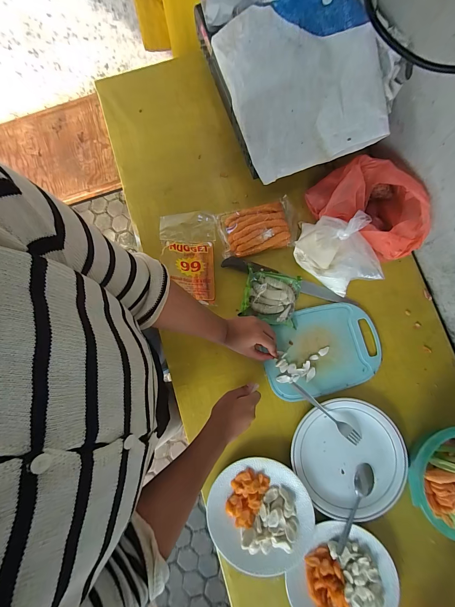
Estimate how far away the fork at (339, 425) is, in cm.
54.8
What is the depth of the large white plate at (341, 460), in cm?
53.3
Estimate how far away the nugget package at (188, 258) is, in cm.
60.8
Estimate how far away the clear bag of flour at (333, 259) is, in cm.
54.4
